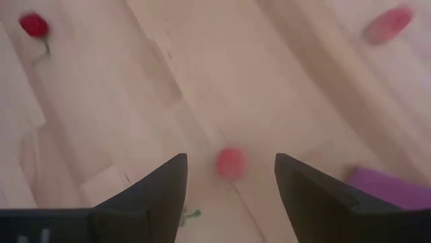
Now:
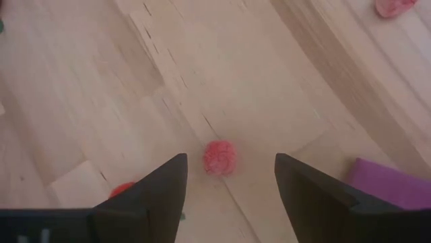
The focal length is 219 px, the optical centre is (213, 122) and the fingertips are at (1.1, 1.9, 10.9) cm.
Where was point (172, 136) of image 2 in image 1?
[188, 143]
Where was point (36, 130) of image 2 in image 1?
[71, 138]
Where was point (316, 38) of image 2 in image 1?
[315, 58]
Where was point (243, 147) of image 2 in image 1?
[251, 153]
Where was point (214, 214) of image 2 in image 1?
[224, 214]
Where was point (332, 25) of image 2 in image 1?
[329, 48]
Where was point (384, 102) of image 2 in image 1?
[378, 115]
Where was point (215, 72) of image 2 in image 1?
[226, 87]
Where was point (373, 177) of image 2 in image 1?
[370, 182]
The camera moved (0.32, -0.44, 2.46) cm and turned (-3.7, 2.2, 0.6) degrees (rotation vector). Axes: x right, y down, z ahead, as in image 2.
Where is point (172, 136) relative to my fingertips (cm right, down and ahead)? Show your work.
Match in image 1: (188, 143)
Lens distortion: small
Without the rotation = (188, 143) rotated by (3.7, -2.2, -0.6) degrees = (180, 129)
Disparity in x = 180 − 172 = 8 px, too small to triangulate
Depth ≈ 18.3 cm
Right of the camera = (x − centre x) × depth / focal length = (172 − 213) × 18.3 / 219 = -3.4 cm
Down from the camera = (y − centre y) × depth / focal length = (136 − 122) × 18.3 / 219 = 1.2 cm
Offset = (right, down, depth) − fingertips = (-3.4, 1.2, 18.3) − (1.1, 1.9, 10.9) = (-4.5, -0.7, 7.4) cm
Between the fingers? no
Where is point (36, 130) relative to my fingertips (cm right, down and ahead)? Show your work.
Match in image 1: (71, 138)
Lens distortion: small
Without the rotation = (71, 138) rotated by (3.7, -2.2, -0.6) degrees = (59, 126)
Disparity in x = 59 − 36 = 23 px
Pixels from centre = 59 − 213 = -154 px
Depth = (focal length × move right − pixels from centre × move ahead) / disparity = (219 × 0.32 − (-154) × 2.46) / 23 = (70.08 − (-378.84)) / 23 = 448.92 / 23 = 19.5 cm
Right of the camera = (x − centre x) × depth / focal length = (36 − 213) × 19.5 / 219 = -15.8 cm
Down from the camera = (y − centre y) × depth / focal length = (130 − 122) × 19.5 / 219 = 0.7 cm
Offset = (right, down, depth) − fingertips = (-15.8, 0.7, 19.5) − (1.1, 1.9, 10.9) = (-16.9, -1.2, 8.6) cm
Between the fingers? no
